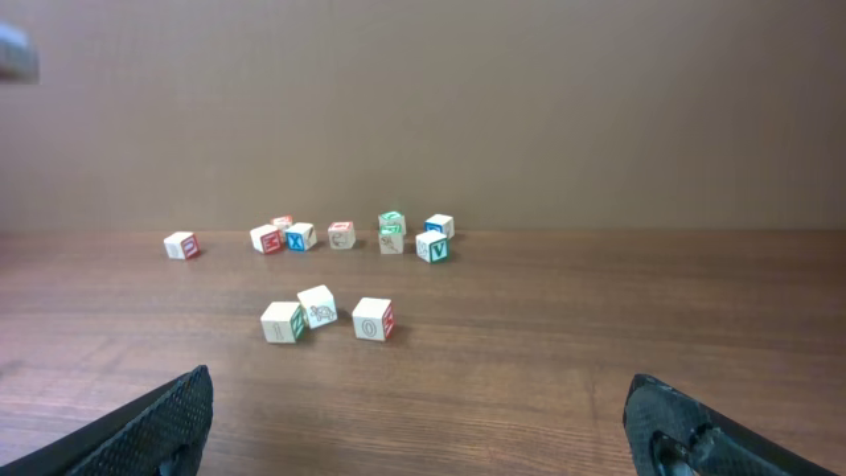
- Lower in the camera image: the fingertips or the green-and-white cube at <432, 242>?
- The fingertips are lower in the camera image.
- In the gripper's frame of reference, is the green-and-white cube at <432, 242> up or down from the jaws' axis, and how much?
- Move 16.0 cm down.
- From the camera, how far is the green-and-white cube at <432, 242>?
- I'd say 54.1 cm.
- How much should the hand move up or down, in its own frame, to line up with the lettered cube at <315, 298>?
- Shift 16.9 cm down.
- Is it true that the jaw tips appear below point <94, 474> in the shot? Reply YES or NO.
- NO.
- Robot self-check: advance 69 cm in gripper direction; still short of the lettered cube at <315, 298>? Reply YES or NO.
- NO
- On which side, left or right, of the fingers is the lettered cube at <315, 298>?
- Looks like left.
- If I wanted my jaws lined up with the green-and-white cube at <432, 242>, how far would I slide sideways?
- About 1.4 cm right, I think.
